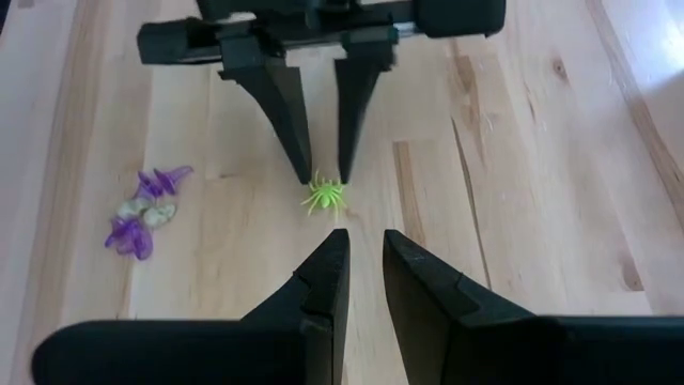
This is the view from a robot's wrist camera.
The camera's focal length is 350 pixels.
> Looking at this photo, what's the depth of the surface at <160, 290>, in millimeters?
Maybe 217 millimeters.
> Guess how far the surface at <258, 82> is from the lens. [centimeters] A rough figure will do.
Approximately 18 centimeters.
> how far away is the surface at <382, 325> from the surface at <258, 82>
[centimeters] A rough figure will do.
It comes to 15 centimeters.
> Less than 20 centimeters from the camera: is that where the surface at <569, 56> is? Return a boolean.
false
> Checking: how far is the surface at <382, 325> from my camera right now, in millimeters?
201 millimeters.
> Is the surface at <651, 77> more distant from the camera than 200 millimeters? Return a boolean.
true
